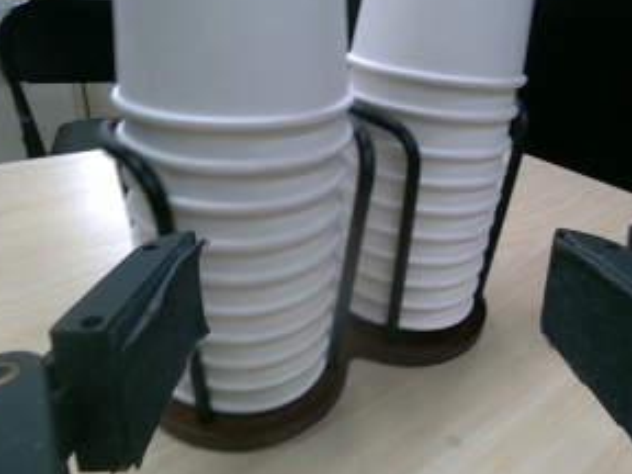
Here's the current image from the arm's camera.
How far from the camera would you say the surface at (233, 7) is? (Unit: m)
It's roughly 0.133 m from the lens.
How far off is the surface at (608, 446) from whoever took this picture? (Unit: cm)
Roughly 22.0 cm.
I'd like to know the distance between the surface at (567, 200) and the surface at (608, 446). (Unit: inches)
Estimated: 11.7 in.
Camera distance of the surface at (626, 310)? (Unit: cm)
It's roughly 7.5 cm from the lens.
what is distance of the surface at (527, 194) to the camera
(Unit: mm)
Somewhere near 470 mm.
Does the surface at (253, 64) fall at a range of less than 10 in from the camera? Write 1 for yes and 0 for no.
1
